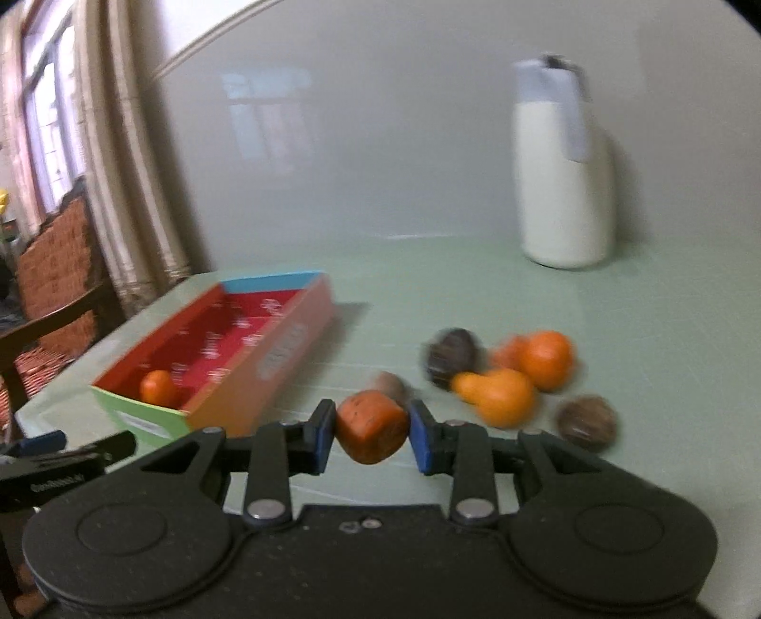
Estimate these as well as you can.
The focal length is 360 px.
**With two side-by-side cameras at this spot, which would have the smaller pixel offset between views: the blocky orange-red fruit @ (372, 432) or the grey lid?**
the grey lid

**A time-of-flight sensor at the camera times light round trips. Which gives the shorter round trip: the grey lid or the blocky orange-red fruit @ (372, 432)?**
the blocky orange-red fruit

**To pass between the blocky orange-red fruit @ (372, 432) and the grey lid without going around either, which side of the blocky orange-red fruit @ (372, 432) should the fingers skim past, left or right?**
right

**If the grey lid were stacked directly on top of the blocky orange-red fruit @ (372, 432), which way would the grey lid have to shift sideways in the image: left or right?**
left

